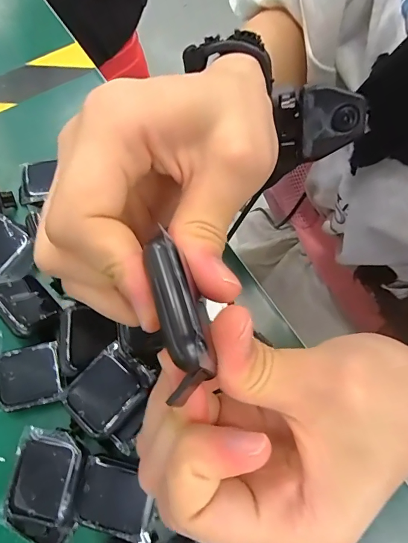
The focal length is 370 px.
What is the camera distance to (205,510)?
0.096 metres

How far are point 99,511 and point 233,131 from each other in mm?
187

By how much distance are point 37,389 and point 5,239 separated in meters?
0.105

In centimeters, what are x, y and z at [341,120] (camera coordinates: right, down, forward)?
(6.0, -6.7, 18.6)

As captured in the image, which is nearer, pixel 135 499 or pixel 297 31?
pixel 135 499

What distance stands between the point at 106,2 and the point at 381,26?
636mm

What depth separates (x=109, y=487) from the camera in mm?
177

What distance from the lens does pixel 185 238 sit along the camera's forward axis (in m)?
0.126

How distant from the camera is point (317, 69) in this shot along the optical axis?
255mm

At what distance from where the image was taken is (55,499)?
6.66 inches

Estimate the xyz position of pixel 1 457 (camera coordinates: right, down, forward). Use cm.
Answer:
(-12.0, 11.1, 19.1)

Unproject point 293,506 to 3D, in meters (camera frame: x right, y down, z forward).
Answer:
(0.024, 0.067, 0.100)

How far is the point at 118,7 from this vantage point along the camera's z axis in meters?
0.705

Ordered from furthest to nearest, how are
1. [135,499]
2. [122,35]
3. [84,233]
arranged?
1. [122,35]
2. [135,499]
3. [84,233]

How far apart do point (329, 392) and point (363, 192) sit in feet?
0.524

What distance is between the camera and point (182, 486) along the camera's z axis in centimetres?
9.6

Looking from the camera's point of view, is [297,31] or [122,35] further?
[122,35]

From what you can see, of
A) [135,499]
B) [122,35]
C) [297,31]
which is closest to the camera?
[135,499]

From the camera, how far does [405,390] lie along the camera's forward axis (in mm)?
115

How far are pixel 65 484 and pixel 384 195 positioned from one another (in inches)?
9.06

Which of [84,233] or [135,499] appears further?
[135,499]

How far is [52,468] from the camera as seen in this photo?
6.93 inches

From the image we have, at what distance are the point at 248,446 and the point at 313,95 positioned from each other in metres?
0.158
